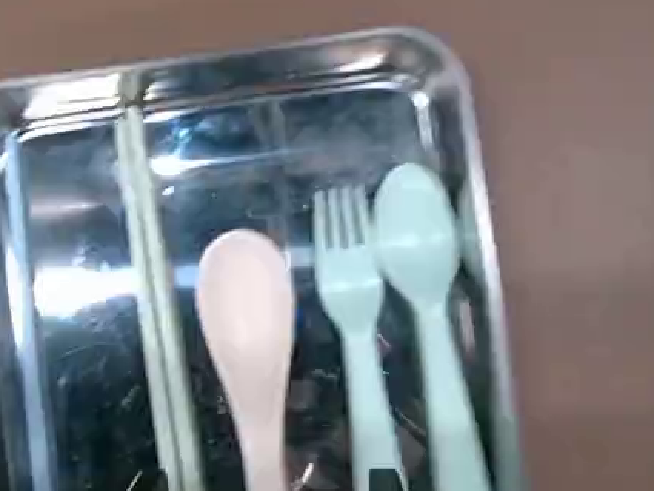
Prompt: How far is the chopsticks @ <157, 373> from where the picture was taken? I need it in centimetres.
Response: Roughly 24.2 cm.

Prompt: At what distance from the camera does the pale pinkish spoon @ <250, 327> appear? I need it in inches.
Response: Roughly 9.4 in.

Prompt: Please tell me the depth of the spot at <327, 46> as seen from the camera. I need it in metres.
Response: Roughly 0.251 m.

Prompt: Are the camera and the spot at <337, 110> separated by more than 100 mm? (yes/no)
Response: Yes.

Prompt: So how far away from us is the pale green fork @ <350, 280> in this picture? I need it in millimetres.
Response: Roughly 242 mm.

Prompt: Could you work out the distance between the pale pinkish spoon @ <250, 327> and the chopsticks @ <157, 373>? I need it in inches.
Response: Roughly 1.7 in.

